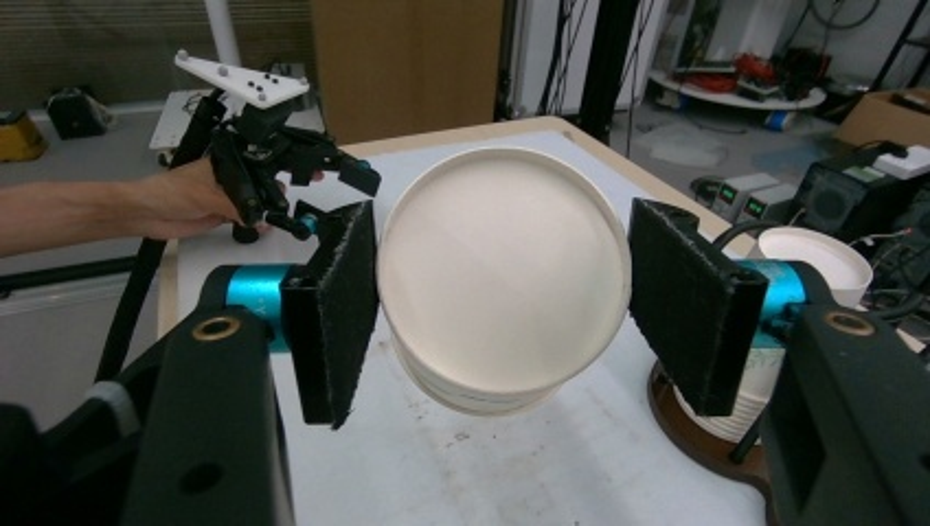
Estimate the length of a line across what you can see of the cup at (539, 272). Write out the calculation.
True size ≈ 5.4 cm
Edges: (377, 278), (629, 270)
Apparent size = √((629 - 377)² + (278 - 270)²) = 252 px
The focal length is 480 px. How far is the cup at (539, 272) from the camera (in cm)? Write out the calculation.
Depth = focal length × true size / apparent size = 480 × 5.4 / 252 = 10.3 cm
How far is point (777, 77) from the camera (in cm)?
289.5
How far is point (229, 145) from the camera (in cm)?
37.9
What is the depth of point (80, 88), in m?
2.21
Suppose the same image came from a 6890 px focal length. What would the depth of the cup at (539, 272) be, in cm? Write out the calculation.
Depth = focal length × true size / apparent size = 6890 × 5.4 / 252 = 147.6 cm
